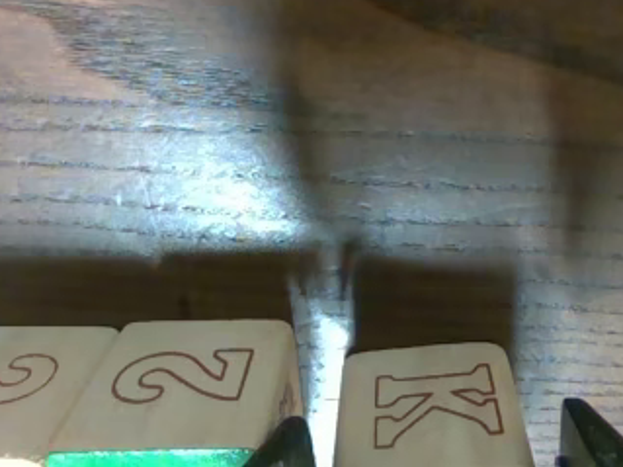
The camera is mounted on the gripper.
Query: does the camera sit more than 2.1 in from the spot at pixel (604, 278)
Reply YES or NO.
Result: YES
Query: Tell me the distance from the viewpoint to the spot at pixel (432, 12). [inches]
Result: 3.5
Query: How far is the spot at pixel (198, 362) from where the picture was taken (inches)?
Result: 4.0
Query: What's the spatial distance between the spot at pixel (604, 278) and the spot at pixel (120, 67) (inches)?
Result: 3.3
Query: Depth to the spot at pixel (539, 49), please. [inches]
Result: 3.5
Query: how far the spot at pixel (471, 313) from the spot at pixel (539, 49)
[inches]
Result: 1.8
